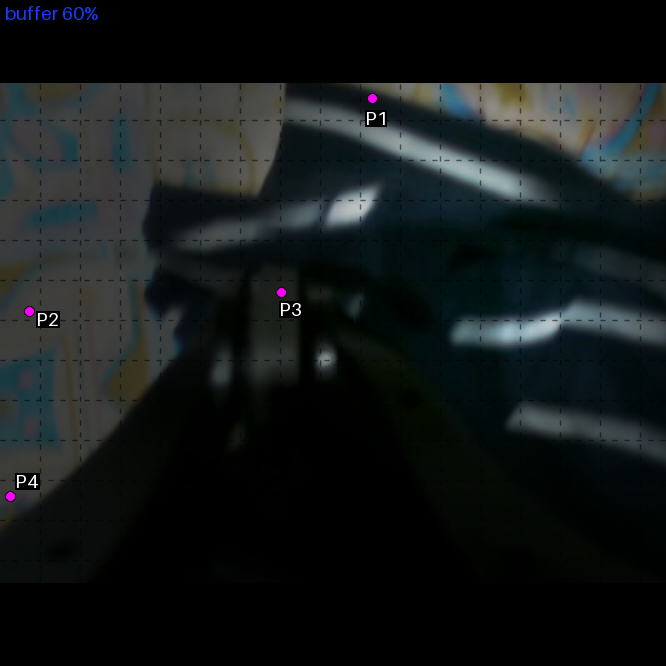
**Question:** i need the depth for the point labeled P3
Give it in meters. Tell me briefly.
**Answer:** Close to 0.104 metres.

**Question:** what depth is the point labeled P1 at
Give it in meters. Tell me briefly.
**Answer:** 0.185 metres.

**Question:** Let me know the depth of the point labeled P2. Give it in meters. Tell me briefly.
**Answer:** About 0.152 metres.

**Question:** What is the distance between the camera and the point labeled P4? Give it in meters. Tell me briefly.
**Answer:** I'd say 0.144 metres.

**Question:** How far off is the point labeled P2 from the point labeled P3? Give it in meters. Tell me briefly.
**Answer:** Around 0.088 metres.

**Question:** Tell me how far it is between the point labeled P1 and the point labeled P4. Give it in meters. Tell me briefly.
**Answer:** About 0.156 metres.

